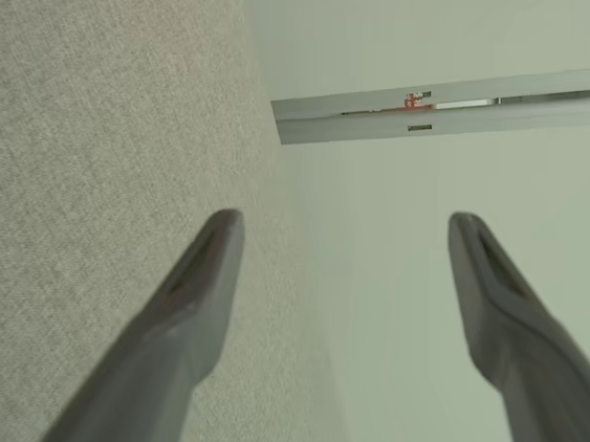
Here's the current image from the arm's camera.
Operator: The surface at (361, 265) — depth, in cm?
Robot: It's 89.6 cm away.
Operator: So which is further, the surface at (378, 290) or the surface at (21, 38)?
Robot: Probably the surface at (378, 290).
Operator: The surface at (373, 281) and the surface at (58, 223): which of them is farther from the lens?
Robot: The surface at (373, 281) is deeper.
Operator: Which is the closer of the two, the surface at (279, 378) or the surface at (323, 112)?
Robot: The surface at (279, 378), it seems.
